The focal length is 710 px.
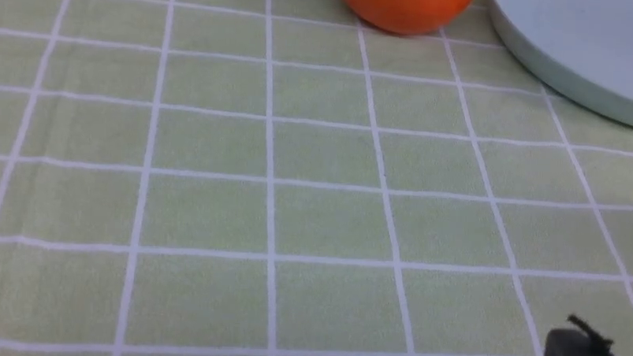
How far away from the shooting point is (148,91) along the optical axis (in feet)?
0.982

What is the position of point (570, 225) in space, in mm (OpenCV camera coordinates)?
(105, 20, 289)

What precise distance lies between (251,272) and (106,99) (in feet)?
0.333

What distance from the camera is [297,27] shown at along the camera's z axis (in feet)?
1.172

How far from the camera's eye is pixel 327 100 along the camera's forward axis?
31.9 centimetres

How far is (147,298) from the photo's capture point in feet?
0.743

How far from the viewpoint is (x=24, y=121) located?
0.273 m

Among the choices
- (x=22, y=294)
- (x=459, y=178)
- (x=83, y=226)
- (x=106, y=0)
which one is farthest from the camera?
(x=106, y=0)

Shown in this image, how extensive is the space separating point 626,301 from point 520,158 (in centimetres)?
8.0

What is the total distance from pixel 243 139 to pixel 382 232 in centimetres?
6.9

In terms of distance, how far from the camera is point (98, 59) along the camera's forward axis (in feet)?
1.012

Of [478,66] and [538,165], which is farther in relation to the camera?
[478,66]

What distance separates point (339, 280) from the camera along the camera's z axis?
24.5cm

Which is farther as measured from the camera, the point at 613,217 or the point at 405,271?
the point at 613,217

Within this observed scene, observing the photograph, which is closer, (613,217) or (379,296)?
(379,296)

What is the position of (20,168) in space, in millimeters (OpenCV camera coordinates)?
(-103, -3, 256)

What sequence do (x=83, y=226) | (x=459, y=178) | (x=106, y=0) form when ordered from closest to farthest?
(x=83, y=226) → (x=459, y=178) → (x=106, y=0)

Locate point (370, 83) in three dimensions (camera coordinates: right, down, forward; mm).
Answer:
(26, -45, 335)

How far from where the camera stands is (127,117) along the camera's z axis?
0.937 ft

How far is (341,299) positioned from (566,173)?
135 millimetres

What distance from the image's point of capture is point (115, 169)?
26.4cm

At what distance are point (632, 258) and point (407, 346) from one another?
11.3 cm

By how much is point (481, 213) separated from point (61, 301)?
0.159 m
